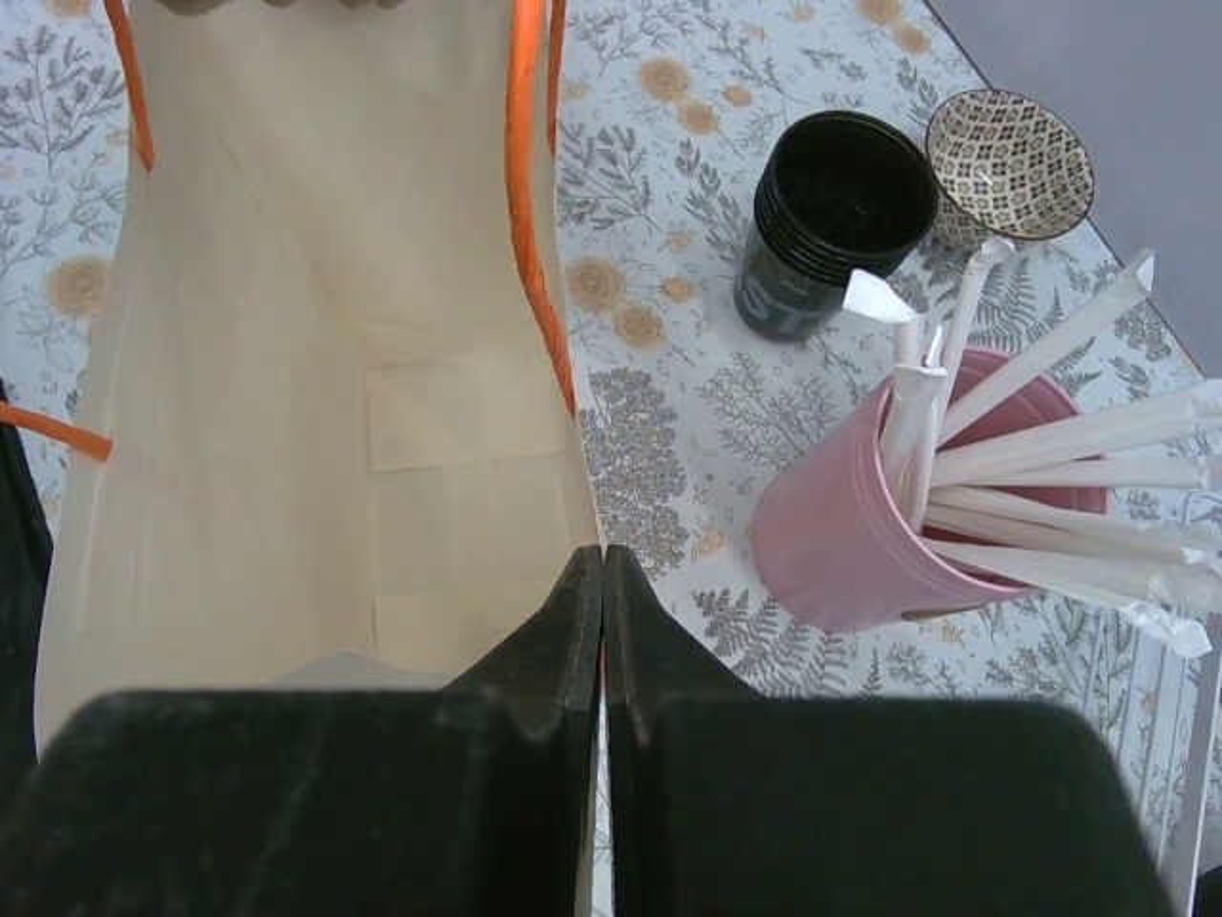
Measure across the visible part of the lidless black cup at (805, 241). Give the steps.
Real span ≈ 13.0 cm
Edges: (743, 317), (897, 132)
Span in the image = sqrt((897 - 743)^2 + (317 - 132)^2) = 241 px
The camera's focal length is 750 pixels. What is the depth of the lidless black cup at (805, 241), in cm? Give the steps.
Depth = focal length * real span / span in the image = 750 * 13.0 / 241 = 40.5 cm
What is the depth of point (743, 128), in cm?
53.6
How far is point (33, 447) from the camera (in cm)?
40.6
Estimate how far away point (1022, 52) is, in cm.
57.2
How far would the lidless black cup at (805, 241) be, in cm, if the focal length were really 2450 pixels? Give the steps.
Depth = focal length * real span / span in the image = 2450 * 13.0 / 241 = 132.2 cm
